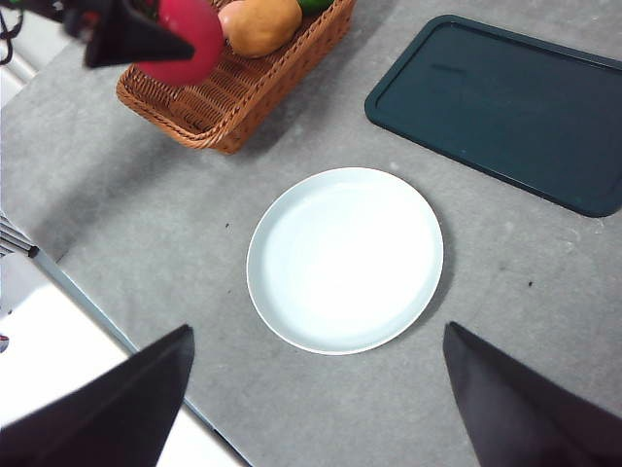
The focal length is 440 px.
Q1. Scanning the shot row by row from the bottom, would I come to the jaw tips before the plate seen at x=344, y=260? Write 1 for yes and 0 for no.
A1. 1.

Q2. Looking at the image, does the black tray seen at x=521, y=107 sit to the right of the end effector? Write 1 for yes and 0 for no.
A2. 1

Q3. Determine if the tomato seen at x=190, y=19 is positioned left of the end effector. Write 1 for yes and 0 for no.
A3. 1

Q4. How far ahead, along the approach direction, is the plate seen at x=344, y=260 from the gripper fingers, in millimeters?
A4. 273 mm.

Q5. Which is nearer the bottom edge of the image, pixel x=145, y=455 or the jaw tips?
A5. Pixel x=145, y=455.

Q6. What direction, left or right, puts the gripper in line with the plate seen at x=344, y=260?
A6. Right.

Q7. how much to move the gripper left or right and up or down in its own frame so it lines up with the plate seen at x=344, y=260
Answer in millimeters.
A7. Right: 24 mm and down: 103 mm.

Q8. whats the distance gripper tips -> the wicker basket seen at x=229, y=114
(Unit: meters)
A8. 0.371 m.

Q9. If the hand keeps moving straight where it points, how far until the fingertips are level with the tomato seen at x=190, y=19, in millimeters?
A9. 323 mm.

